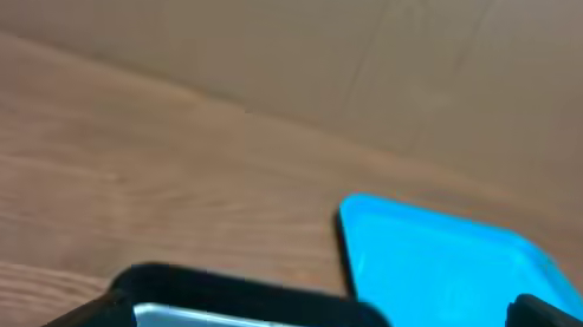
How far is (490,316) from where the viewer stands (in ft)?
1.19

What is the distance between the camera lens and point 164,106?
521mm

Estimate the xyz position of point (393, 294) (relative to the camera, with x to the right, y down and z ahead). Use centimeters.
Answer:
(9.5, 12.3, 34.9)

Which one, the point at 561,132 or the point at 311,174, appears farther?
the point at 561,132

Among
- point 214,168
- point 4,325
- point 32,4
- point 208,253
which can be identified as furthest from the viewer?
point 32,4

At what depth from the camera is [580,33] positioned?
56.3cm

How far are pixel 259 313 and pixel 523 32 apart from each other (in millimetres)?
567

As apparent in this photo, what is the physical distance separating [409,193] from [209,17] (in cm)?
37.6

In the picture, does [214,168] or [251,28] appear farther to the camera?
[251,28]

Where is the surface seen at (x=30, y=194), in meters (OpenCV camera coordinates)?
(-0.208, 0.025, 0.322)

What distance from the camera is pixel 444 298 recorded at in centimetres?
36.6

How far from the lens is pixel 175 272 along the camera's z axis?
0.818ft

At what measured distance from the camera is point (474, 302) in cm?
37.3

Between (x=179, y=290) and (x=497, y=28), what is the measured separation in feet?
1.86

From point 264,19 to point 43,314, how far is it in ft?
1.45

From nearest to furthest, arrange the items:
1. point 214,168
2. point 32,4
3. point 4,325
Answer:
point 4,325 → point 214,168 → point 32,4

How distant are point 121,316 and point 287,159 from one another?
16.53 inches

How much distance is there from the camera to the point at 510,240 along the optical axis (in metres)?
0.49

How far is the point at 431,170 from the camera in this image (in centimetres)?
63.8

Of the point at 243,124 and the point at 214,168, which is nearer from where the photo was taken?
the point at 214,168

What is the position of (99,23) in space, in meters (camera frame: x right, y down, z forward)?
(-0.262, -0.193, 0.553)

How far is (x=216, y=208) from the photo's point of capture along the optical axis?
380 millimetres

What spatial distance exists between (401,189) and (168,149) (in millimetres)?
318
